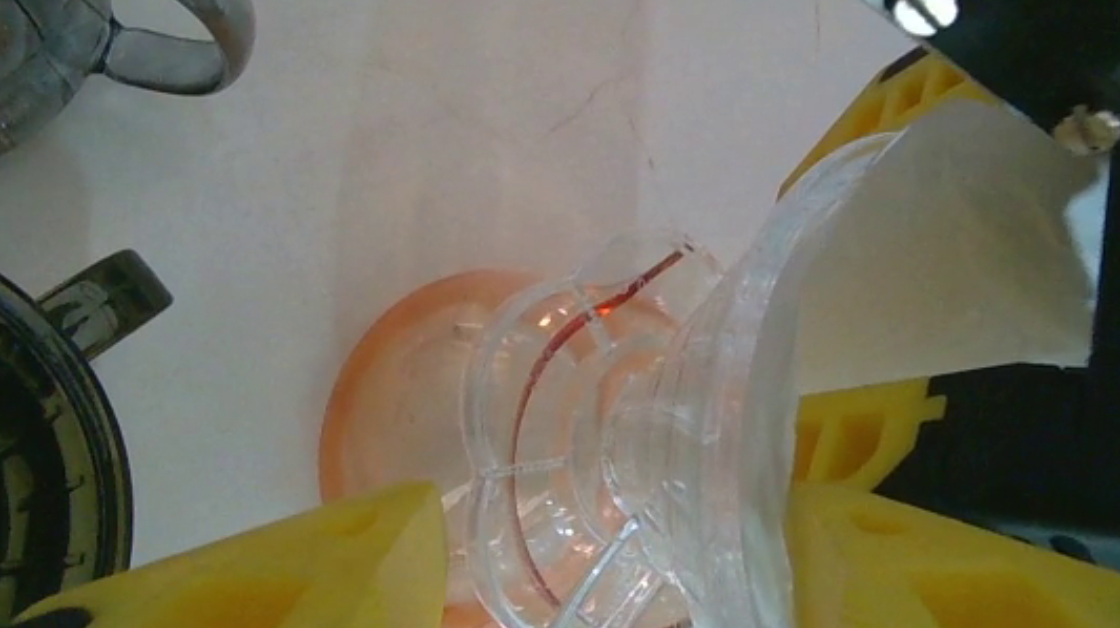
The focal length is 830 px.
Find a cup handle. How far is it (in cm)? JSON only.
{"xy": [112, 299], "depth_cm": 14.7}
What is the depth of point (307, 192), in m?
0.239
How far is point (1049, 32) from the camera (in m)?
0.077
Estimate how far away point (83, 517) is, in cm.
13.2
